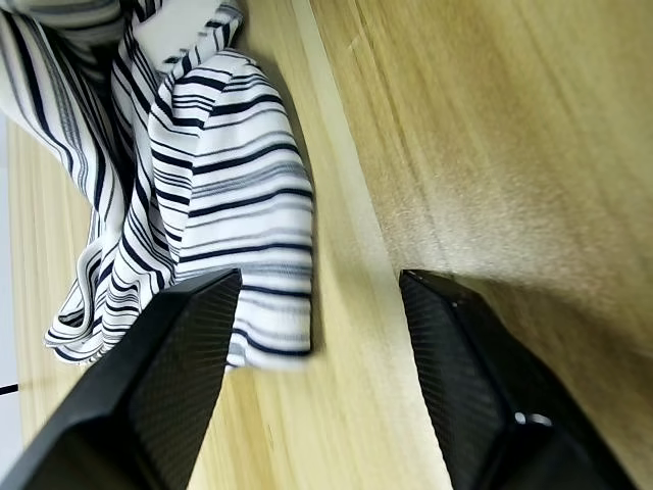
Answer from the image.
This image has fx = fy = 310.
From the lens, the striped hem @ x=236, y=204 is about 0.140 m away.
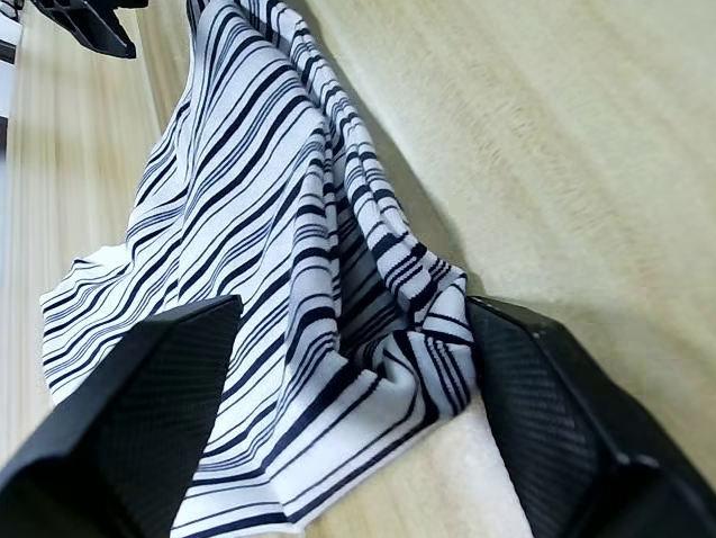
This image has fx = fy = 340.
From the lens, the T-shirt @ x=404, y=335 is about 0.088 m away.
